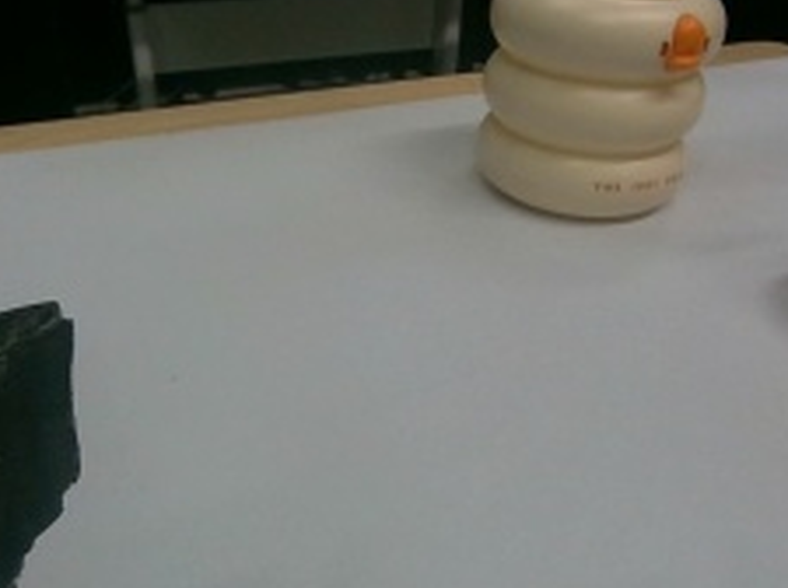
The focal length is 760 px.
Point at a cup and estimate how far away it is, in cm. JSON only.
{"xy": [607, 29], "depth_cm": 30.7}
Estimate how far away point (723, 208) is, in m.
0.38
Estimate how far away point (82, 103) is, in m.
1.69
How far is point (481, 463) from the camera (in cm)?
22.7
